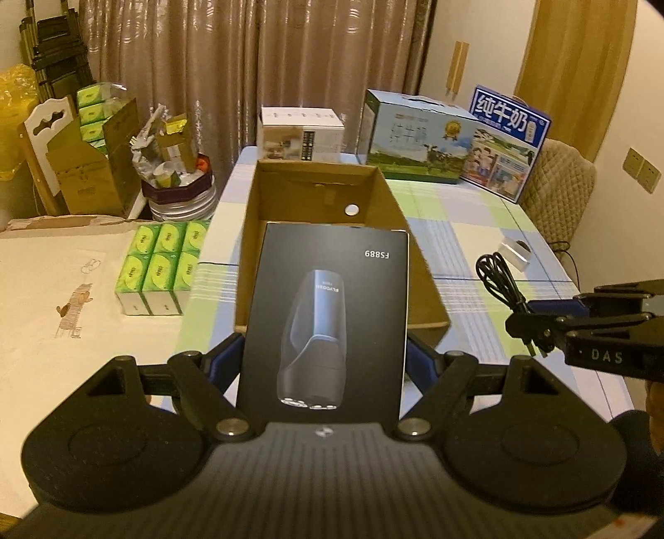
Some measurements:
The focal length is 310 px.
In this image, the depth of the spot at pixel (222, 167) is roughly 66.9 inches.
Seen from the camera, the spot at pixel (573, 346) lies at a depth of 5.1 inches.
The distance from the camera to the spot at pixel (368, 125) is 27.4 inches.
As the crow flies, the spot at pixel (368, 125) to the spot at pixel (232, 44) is 42.8 inches.
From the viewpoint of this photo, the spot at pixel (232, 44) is 48.0 inches away.
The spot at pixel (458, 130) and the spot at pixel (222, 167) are 55.5 inches apart.
